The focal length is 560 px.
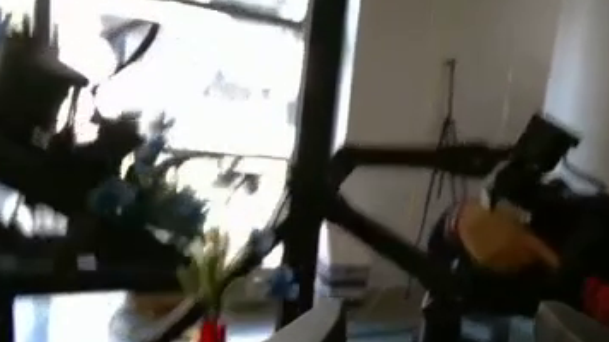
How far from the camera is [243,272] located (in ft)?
2.11

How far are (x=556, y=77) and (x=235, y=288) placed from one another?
10.222 feet

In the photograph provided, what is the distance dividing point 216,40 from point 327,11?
2.86 meters

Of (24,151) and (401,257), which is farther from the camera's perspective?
(401,257)

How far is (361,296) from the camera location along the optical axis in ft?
11.19

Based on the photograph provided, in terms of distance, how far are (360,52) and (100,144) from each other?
10.298ft

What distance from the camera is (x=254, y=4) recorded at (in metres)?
3.41

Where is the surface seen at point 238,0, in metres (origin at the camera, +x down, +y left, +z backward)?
(-0.968, 0.358, -3.381)

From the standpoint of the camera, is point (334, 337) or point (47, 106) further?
point (47, 106)

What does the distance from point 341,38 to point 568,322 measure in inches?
22.91

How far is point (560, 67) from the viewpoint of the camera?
3.21m

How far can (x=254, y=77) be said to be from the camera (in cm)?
348.9

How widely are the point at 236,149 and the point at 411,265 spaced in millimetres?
2858

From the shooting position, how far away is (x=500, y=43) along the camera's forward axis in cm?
344.9

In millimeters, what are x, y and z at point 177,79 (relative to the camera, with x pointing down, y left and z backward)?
(-507, 702, -3341)

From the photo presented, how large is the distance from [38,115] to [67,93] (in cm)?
3.1

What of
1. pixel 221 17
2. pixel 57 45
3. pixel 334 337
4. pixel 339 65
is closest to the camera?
pixel 334 337

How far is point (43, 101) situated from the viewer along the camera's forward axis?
0.51m

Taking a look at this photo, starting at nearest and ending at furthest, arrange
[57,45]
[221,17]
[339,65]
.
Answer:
[57,45]
[339,65]
[221,17]

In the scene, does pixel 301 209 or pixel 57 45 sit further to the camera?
pixel 301 209

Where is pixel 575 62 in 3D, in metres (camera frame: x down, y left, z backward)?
(-0.633, -1.566, -3.073)

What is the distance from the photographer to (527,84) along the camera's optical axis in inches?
133.50

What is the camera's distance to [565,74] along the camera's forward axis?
10.338 ft
